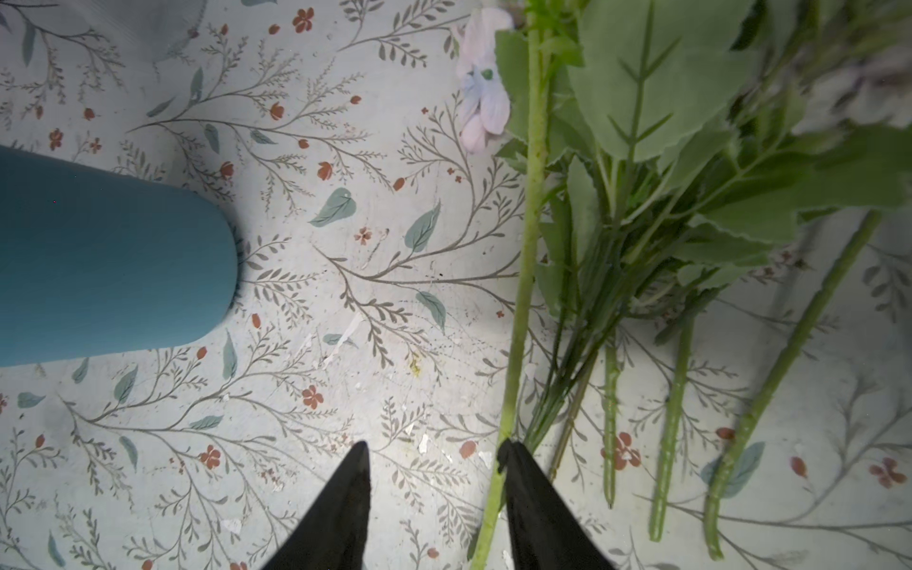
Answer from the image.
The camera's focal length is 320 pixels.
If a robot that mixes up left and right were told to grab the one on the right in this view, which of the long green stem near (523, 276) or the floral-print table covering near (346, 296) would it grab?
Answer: The floral-print table covering
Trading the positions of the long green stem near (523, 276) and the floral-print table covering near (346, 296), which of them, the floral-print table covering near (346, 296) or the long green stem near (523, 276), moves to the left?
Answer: The long green stem
